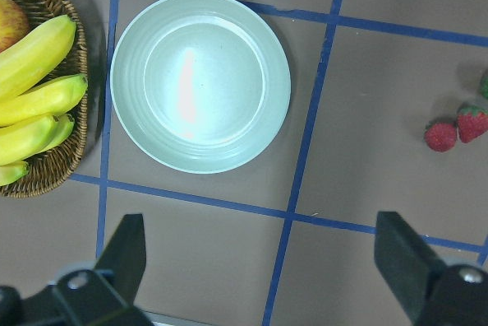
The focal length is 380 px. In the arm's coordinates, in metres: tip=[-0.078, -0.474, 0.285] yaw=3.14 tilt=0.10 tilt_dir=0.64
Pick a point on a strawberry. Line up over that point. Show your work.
Strawberry: at (472, 118)
Spot straight below the gripper: (268, 96)
Gap right in the picture ≈ 0.211 m
Gap up in the picture ≈ -0.023 m
Picture right, in the arm's axes = (cos(yaw), sin(yaw)) = (cos(3.14), sin(3.14)) = (-1.000, 0.002)
Picture up, in the arm's axes = (-sin(yaw), cos(yaw)) = (-0.002, -1.000)
Move = gap right × picture right + gap up × picture up = 0.211 × (-1.000, 0.002) + (-0.023) × (-0.002, -1.000) = (-0.211, 0.023) m
New position = tip + move = (-0.078, -0.474) + (-0.211, 0.023) = (-0.289, -0.451) m
Distance to move = √((-0.211)² + 0.023²) = 0.212 m
Lined up to begin with (within 0.02 m)? 0.212 ≥ 0.02, so no
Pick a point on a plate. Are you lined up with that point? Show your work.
Plate: at (200, 81)
Spot straight below the gripper: (268, 96)
Gap right in the picture ≈ -0.076 m
Gap up in the picture ≈ 0.016 m
Picture right, in the arm's axes = (cos(yaw), sin(yaw)) = (cos(3.14), sin(3.14)) = (-1.000, 0.002)
Picture up, in the arm's axes = (-sin(yaw), cos(yaw)) = (-0.002, -1.000)
Move = gap right × picture right + gap up × picture up = -0.076 × (-1.000, 0.002) + 0.016 × (-0.002, -1.000) = (0.076, -0.016) m
New position = tip + move = (-0.078, -0.474) + (0.076, -0.016) = (-0.002, -0.490) m
Distance to move = √(0.076² + (-0.016)²) = 0.078 m
Lined up (within 0.02 m)? 0.078 ≥ 0.02, so no
